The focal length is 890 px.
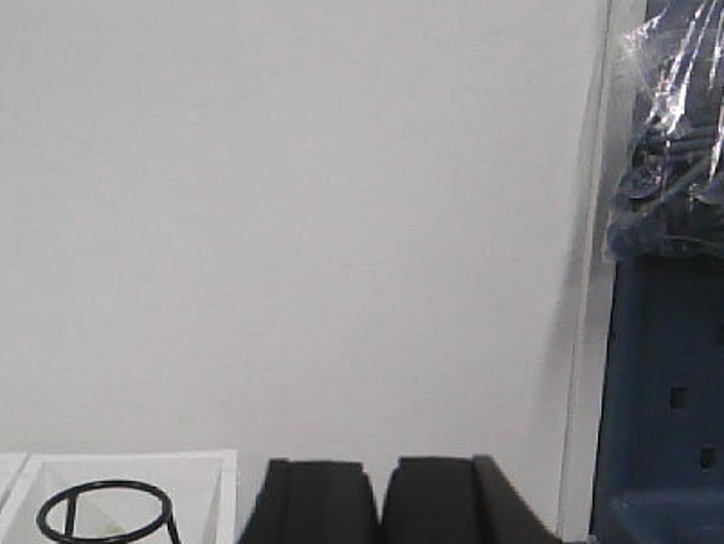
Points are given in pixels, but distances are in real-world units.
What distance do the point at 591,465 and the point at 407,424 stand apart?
0.171 m

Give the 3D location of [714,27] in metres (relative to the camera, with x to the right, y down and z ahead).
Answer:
(0.268, -0.186, 0.676)

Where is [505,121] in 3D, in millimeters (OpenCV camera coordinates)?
(118, -124, 730)

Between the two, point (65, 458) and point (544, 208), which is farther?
point (544, 208)

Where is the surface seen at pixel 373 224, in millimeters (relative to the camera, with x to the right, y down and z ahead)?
(10, -40, 738)

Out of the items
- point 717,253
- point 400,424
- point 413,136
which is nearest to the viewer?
point 717,253

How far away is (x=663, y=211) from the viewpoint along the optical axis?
0.657 meters

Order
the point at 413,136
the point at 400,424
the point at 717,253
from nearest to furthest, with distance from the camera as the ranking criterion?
1. the point at 717,253
2. the point at 413,136
3. the point at 400,424

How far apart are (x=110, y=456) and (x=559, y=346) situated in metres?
0.387

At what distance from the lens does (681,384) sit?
30.12 inches

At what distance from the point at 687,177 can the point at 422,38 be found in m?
0.231

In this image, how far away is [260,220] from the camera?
728 mm

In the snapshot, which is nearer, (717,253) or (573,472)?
(717,253)

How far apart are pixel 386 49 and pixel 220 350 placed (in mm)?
283

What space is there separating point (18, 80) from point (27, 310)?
0.183 metres

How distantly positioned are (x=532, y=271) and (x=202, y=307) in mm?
282

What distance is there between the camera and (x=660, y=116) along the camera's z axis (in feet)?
2.191

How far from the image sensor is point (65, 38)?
684 millimetres

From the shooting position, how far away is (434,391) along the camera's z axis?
2.546 feet

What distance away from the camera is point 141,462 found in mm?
688

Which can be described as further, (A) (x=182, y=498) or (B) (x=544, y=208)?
(B) (x=544, y=208)

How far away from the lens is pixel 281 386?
761 millimetres

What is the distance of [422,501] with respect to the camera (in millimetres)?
105
